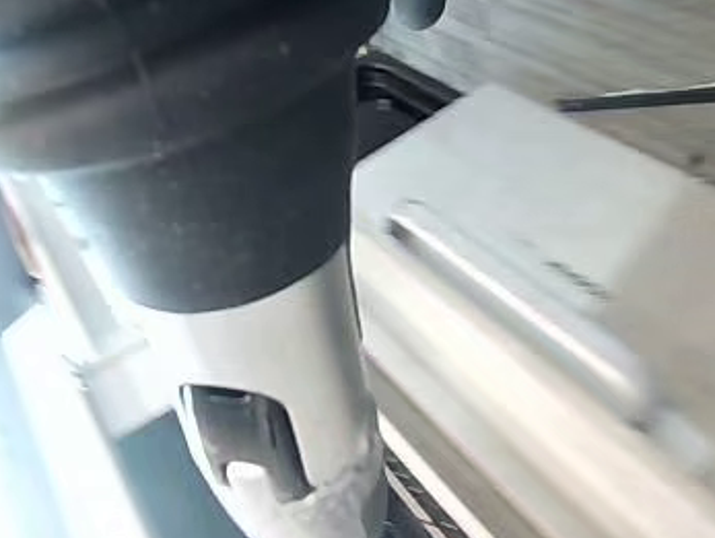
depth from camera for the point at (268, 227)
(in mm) roughly 67 mm
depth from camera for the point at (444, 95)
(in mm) roughly 970 mm
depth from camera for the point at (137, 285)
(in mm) roughly 69 mm
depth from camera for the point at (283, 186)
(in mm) roughly 66 mm
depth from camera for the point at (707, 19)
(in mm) roughly 697 mm
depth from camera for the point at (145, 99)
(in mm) roughly 53 mm
